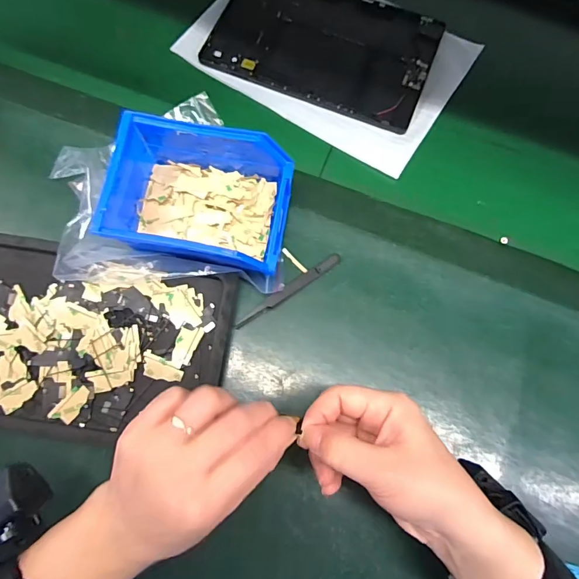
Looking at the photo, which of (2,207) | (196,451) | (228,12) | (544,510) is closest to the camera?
(196,451)

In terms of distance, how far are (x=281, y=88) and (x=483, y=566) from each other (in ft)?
1.468

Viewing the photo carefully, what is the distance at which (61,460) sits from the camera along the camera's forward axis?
0.328 m

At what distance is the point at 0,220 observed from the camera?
40.6 centimetres

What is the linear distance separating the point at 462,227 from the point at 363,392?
239 millimetres

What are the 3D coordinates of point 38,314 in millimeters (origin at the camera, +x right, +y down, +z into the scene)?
(-217, 21, 354)

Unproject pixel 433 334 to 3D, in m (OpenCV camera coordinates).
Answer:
(0.130, 0.041, 0.370)

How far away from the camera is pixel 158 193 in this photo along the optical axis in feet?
1.240

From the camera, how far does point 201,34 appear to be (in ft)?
1.512

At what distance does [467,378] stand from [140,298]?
0.297m

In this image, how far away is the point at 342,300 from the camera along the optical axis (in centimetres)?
37.7

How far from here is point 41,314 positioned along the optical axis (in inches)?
13.95

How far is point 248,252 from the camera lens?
37.0 centimetres

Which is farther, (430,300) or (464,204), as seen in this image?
(464,204)

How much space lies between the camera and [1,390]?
34.3cm

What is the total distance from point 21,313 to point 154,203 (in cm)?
15.0

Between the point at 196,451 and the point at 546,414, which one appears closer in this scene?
the point at 196,451

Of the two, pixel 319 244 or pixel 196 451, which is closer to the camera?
pixel 196 451

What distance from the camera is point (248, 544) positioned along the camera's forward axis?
1.095ft

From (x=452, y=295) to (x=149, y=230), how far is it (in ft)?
0.923

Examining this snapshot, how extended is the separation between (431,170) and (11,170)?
43.0 centimetres

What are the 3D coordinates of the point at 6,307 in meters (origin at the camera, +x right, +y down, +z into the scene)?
(-0.251, 0.016, 0.364)

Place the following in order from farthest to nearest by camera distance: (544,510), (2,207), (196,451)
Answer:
1. (2,207)
2. (544,510)
3. (196,451)
